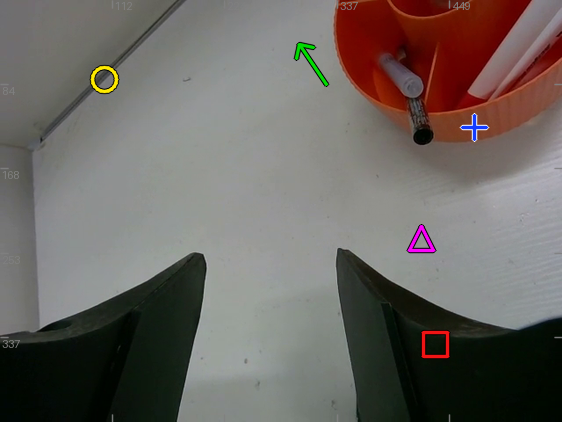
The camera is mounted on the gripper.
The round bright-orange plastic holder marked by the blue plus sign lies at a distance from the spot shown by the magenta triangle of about 4.0 in.
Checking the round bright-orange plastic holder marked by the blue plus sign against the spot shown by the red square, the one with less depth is the spot shown by the red square.
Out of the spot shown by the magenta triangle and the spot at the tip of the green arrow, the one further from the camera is the spot at the tip of the green arrow.
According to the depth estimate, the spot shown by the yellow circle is 24.0 in from the camera.
